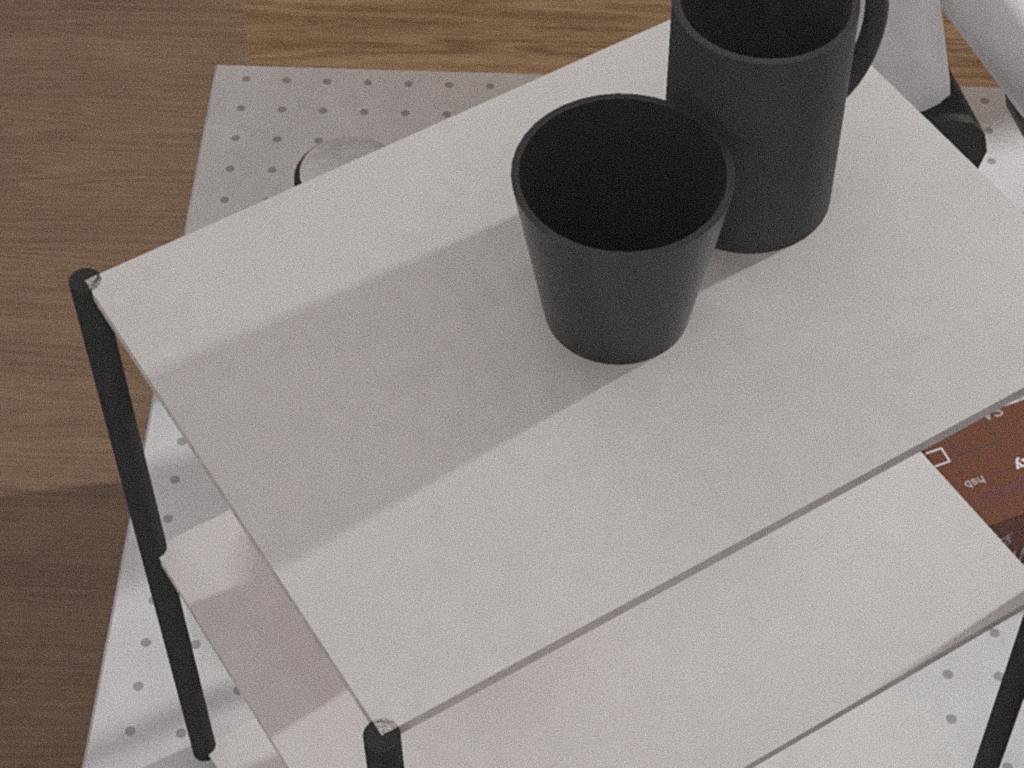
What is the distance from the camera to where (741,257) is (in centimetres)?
90.6

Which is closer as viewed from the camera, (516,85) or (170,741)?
(170,741)

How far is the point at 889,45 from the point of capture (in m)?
1.24

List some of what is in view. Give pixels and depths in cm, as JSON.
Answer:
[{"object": "cup", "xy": [621, 203], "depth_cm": 88.6}]

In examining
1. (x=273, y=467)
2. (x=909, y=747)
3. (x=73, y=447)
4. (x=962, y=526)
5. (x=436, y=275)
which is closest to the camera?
(x=273, y=467)

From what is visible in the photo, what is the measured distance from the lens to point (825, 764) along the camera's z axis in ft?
3.97

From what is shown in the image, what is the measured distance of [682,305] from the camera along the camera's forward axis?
2.788 ft

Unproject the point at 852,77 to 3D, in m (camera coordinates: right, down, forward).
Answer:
(0.144, -0.129, 0.922)

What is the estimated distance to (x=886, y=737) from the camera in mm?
1219

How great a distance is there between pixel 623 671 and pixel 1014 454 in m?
0.36

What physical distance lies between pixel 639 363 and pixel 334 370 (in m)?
0.12

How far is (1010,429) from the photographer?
1.27m

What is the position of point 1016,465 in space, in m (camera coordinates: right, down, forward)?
(0.291, 0.047, 1.259)

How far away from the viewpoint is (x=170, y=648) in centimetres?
112.5

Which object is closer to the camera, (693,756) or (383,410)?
(383,410)

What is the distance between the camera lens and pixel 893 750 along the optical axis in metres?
1.21

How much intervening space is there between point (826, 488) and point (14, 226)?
1.76m

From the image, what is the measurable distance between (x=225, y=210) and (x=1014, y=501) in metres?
0.56
